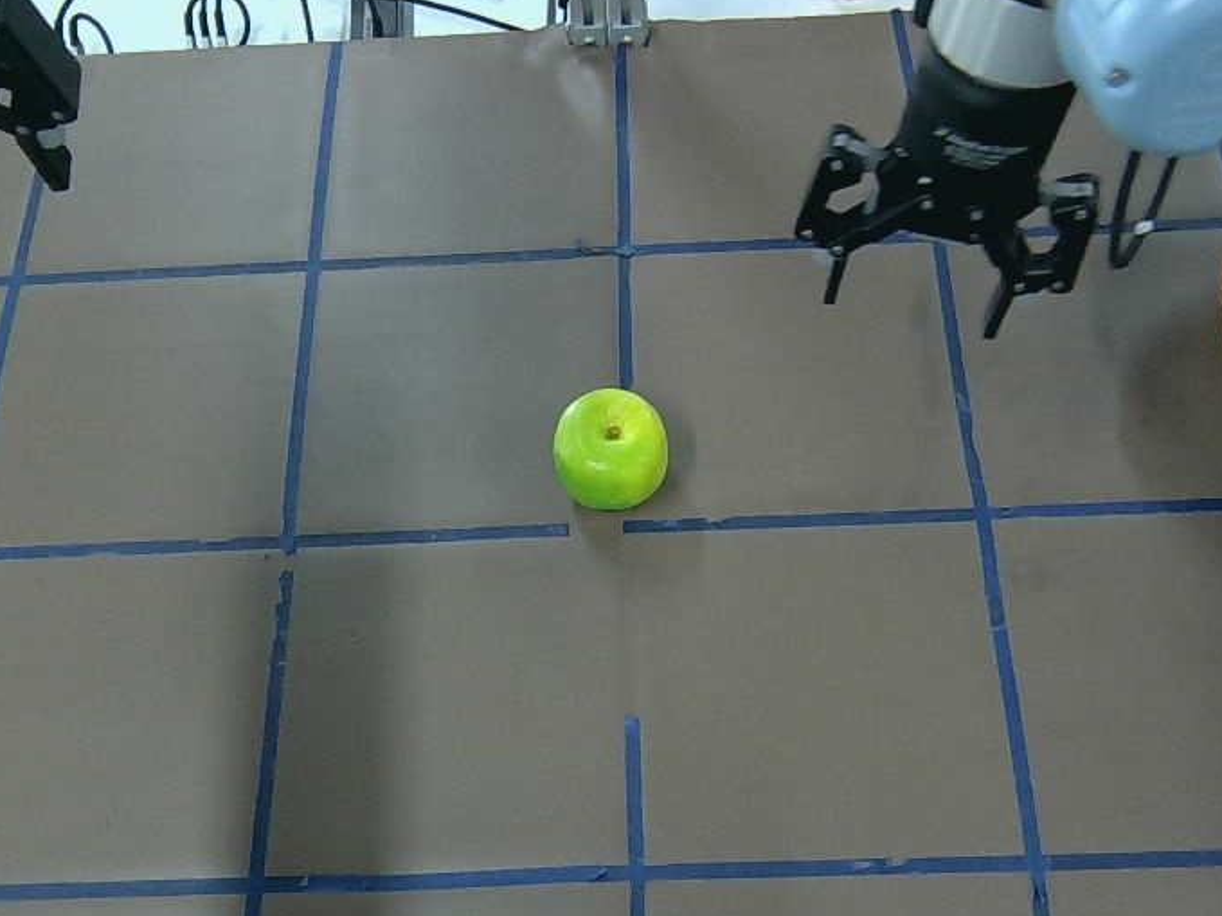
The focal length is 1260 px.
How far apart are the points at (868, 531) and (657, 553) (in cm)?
14.7
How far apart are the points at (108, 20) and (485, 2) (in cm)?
36.3
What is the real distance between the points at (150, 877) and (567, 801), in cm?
27.0
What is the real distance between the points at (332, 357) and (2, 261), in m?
0.29
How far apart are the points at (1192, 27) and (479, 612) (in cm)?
57.9
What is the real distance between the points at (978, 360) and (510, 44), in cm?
49.0
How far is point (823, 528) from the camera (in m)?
0.87
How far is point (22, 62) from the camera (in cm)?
49.3
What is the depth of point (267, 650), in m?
0.86
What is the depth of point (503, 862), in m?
0.79
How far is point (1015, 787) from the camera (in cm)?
79.7
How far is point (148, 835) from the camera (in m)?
0.81
